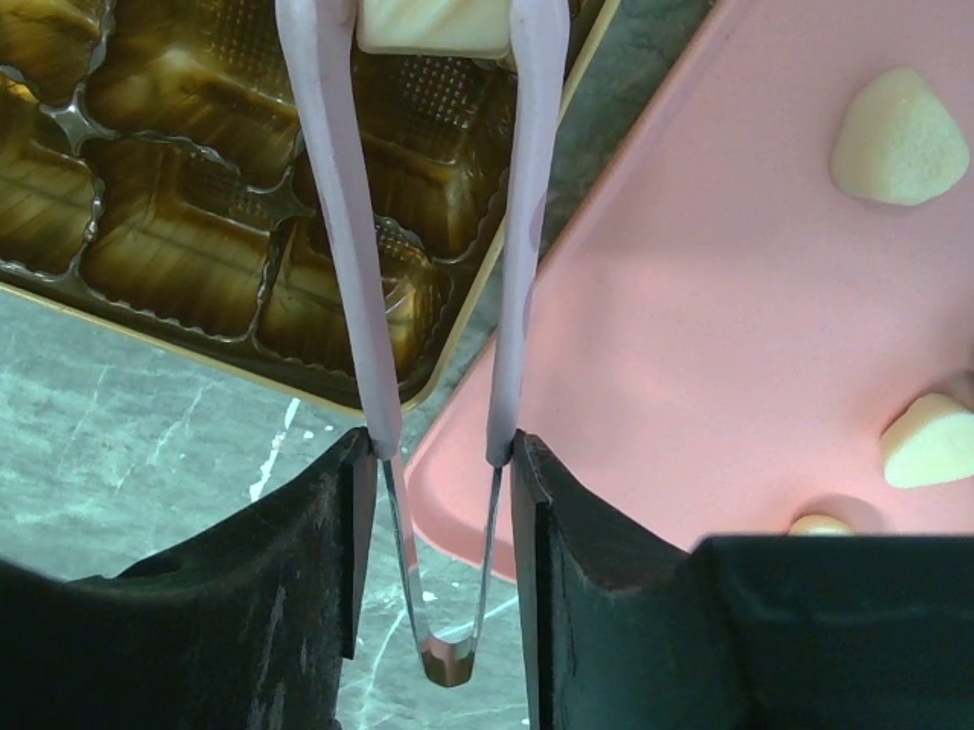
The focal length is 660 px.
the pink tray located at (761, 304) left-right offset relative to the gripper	Right: 0.097 m.
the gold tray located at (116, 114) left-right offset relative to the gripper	Left: 0.069 m.
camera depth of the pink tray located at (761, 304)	0.207 m.
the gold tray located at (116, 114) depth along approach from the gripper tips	0.047 m.
